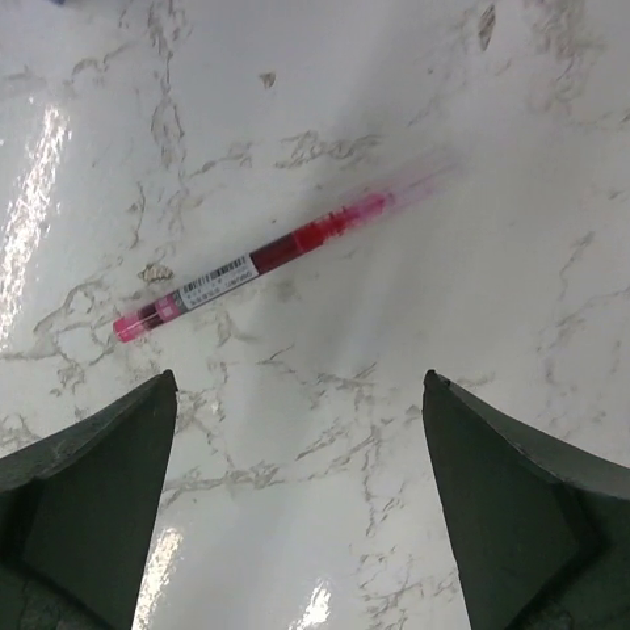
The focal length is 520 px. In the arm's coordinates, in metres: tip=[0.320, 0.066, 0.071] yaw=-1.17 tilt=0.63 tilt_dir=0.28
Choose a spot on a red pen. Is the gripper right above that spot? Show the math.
Red pen: pixel (248, 269)
Where the gripper would land: (285, 332)
Offset right in the image: about -0.014 m
Offset up in the image: about 0.026 m
Image right, in the arm's axes = (cos(yaw), sin(yaw)) = (cos(-1.17), sin(-1.17)) = (0.390, -0.921)
Image up, in the arm's axes = (-sin(yaw), cos(yaw)) = (0.921, 0.390)
Move = offset right * image right + offset up * image up = -0.014 * (0.390, -0.921) + 0.026 * (0.921, 0.390) = (0.018, 0.023) m
New position = tip + move = (0.320, 0.066) + (0.018, 0.023) = (0.338, 0.089) m
Distance to move = sqrt(0.018^2 + 0.023^2) = 0.029 m
Lined up (within 0.02 m)? 0.029 >= 0.02, so no
